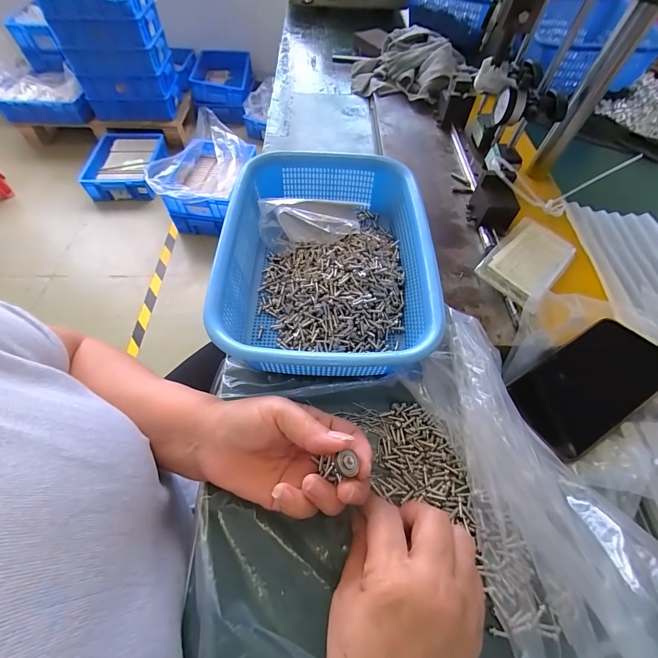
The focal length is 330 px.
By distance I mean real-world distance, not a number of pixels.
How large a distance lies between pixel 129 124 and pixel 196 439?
233.1 centimetres

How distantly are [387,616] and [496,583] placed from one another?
11.8cm

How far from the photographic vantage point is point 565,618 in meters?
0.234

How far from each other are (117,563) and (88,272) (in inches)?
64.35

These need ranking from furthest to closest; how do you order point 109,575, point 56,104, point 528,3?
point 56,104 > point 528,3 > point 109,575

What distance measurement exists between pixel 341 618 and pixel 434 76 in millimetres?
742

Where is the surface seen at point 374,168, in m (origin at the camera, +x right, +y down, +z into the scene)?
(0.058, -0.203, 0.418)

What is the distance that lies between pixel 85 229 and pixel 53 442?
1850 millimetres

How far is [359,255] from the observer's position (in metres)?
0.368

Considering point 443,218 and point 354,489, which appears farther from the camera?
point 443,218

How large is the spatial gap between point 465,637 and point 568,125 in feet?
1.838

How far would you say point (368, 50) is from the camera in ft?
2.333

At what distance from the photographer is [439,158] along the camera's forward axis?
507mm

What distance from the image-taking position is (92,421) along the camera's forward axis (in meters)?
0.218

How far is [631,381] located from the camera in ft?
1.072

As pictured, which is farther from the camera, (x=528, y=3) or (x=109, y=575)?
(x=528, y=3)

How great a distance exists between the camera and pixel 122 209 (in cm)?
172.4

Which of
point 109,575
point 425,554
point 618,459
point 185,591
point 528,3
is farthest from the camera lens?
point 528,3

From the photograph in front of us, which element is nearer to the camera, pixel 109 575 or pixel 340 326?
pixel 109 575

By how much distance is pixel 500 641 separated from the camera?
22.9 cm

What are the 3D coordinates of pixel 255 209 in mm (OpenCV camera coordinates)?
(-93, -151, 416)

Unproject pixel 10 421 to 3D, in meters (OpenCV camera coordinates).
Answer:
(-0.167, 0.049, 0.173)

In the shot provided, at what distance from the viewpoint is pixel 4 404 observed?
0.178 meters
